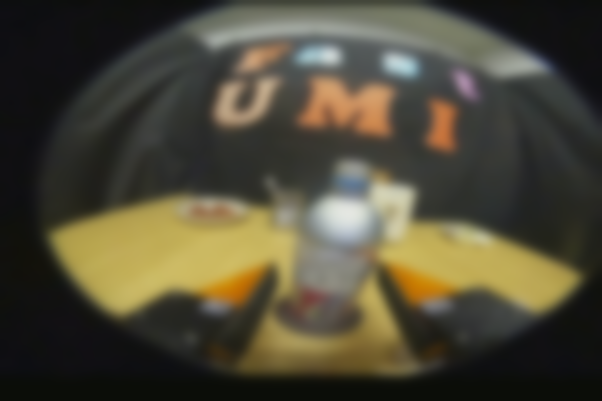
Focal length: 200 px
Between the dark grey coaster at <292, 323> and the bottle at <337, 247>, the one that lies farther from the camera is the dark grey coaster.
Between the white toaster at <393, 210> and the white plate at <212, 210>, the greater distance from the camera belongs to the white plate.
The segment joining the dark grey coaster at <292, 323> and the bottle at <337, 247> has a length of 12.3 centimeters.
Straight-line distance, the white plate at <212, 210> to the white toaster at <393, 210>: 45.8 centimeters.
